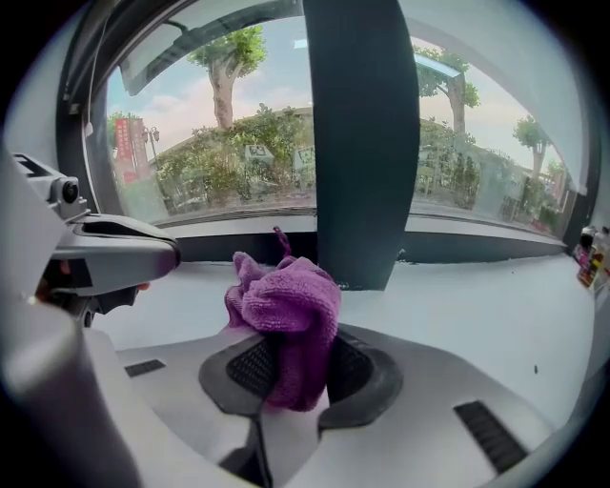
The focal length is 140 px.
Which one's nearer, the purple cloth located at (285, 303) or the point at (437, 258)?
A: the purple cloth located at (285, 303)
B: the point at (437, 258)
A
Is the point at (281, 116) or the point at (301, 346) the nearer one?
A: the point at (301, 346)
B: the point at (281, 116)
A
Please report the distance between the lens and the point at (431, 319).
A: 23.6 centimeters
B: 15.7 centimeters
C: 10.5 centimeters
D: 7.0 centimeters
C
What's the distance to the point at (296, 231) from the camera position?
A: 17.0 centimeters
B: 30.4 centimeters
A
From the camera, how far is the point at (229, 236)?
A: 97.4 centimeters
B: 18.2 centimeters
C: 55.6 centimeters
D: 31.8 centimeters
B
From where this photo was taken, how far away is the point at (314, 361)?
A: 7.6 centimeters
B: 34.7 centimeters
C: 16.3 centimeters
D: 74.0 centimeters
A
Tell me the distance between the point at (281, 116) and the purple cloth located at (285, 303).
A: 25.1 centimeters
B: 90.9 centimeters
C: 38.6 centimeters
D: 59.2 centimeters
A
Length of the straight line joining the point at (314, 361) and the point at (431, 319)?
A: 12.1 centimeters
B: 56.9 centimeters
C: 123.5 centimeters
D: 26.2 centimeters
A
